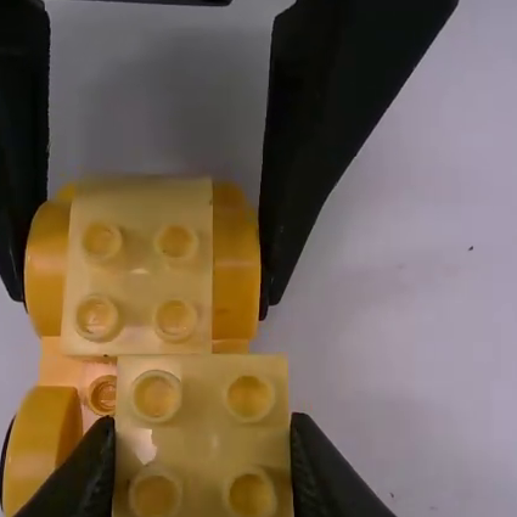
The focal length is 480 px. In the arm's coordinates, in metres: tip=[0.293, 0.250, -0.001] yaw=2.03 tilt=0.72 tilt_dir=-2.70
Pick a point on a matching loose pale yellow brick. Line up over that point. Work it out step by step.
Matching loose pale yellow brick: at (201, 459)
Where the gripper would land: (205, 444)
Error right in the picture ~ -0.001 m
Error up in the picture ~ -0.002 m
Picture right, in the arm's axes = (cos(yaw), sin(yaw)) = (cos(2.03), sin(2.03)) = (-0.443, 0.896)
Picture up, in the arm's axes = (-sin(yaw), cos(yaw)) = (-0.896, -0.443)
Move = error right * picture right + error up * picture up = -0.001 * (-0.443, 0.896) + (-0.002) * (-0.896, -0.443) = (0.002, 0.000) m
New position = tip + move = (0.293, 0.250) + (0.002, 0.000) = (0.295, 0.250) m
Distance to move = sqrt(0.002**2 + 0.000**2) = 0.002 m
Lined up before moving (within 0.02 m)? 0.002 < 0.02, so yes
